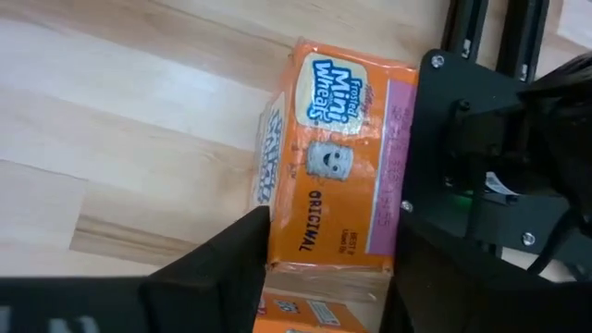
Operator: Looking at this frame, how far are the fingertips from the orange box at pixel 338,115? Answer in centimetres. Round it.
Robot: 4
